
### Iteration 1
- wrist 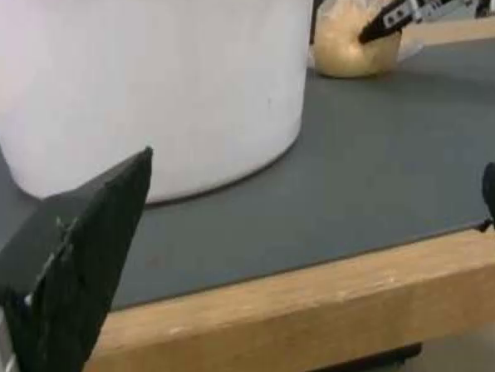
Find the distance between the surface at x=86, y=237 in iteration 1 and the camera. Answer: The camera is 93 mm from the surface at x=86, y=237 in iteration 1.

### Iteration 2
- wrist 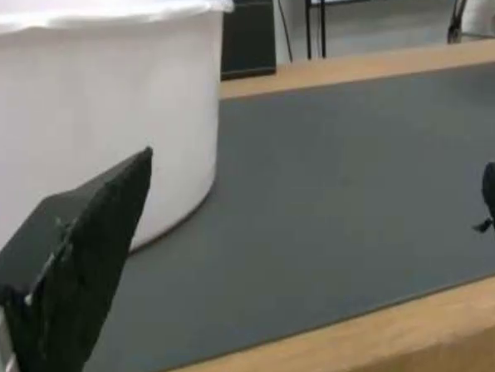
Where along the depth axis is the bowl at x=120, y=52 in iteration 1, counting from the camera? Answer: Around 200 mm.

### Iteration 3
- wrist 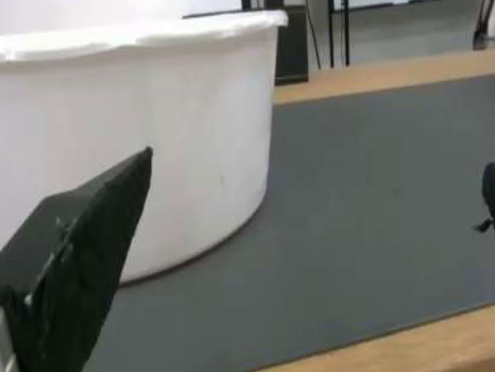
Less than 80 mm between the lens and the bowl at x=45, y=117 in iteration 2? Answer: No.
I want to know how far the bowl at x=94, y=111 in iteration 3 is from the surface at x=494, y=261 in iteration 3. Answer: It's about 211 mm.

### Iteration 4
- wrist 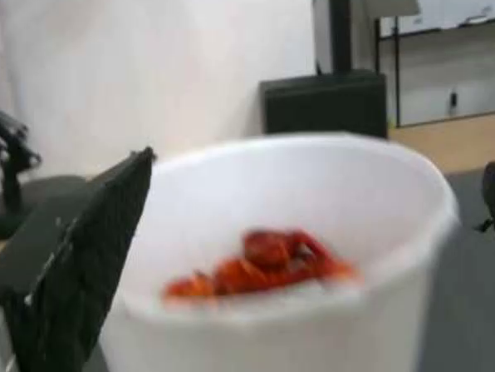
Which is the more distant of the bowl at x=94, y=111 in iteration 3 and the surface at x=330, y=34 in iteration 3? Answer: It would be the surface at x=330, y=34 in iteration 3.
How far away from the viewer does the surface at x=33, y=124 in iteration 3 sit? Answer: 193 mm from the camera.
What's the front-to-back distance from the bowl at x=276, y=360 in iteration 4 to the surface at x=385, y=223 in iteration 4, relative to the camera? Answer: The gap is 119 mm.
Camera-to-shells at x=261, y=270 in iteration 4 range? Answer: About 351 mm.
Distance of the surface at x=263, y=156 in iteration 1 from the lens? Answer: It's 253 mm away.
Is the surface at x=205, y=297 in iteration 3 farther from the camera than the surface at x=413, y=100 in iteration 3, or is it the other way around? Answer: It would be the surface at x=413, y=100 in iteration 3.
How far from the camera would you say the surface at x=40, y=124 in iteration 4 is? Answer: The camera is 744 mm from the surface at x=40, y=124 in iteration 4.
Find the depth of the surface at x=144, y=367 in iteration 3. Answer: Its depth is about 177 mm.
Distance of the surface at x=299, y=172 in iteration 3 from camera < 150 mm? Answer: No.
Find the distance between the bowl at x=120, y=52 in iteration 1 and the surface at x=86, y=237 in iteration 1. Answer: The distance is about 124 mm.
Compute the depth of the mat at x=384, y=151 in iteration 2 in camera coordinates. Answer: That's 336 mm.
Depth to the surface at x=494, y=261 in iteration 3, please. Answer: Looks like 206 mm.
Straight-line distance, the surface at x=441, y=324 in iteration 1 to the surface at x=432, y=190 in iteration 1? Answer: Close to 72 mm.
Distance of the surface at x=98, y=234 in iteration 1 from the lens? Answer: Its depth is about 98 mm.
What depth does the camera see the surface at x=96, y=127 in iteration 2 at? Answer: About 201 mm from the camera.
